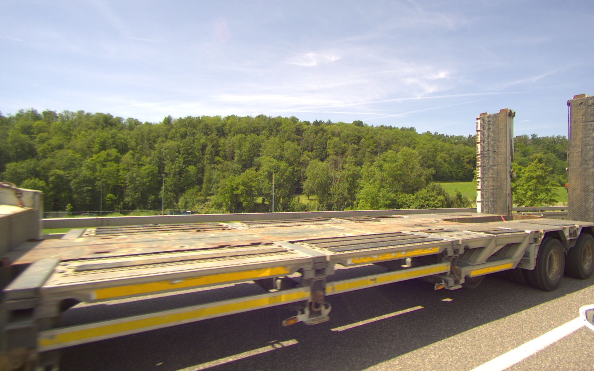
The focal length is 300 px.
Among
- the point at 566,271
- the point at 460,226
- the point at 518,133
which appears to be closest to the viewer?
the point at 460,226

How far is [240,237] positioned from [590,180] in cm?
789

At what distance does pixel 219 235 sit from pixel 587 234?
6597 millimetres

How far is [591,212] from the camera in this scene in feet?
22.2

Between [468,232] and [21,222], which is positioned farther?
[468,232]

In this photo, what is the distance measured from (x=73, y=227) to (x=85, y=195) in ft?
0.64

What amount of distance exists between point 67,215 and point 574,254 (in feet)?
23.4

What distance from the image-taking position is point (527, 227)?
14.3 feet

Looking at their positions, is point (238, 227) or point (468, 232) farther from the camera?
point (238, 227)

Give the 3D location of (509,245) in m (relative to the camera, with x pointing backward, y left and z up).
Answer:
(-4.21, -2.91, -0.76)

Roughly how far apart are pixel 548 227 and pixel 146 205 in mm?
5647

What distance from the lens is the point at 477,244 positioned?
3.71 m

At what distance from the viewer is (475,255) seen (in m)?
3.90

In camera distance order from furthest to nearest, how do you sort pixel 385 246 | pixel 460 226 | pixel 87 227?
pixel 460 226, pixel 385 246, pixel 87 227

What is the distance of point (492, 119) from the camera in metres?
8.43

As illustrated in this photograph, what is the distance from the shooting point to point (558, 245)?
189 inches

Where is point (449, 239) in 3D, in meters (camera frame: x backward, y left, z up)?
(-3.39, -1.67, -0.55)

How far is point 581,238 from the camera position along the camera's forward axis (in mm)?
5495

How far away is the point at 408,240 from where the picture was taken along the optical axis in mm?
3210

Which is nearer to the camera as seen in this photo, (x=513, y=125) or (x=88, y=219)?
(x=88, y=219)

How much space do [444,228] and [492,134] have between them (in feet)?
19.7

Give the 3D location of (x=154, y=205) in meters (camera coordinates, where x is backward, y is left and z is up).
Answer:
(-1.95, 0.93, -0.11)

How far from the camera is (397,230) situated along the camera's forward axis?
400 cm
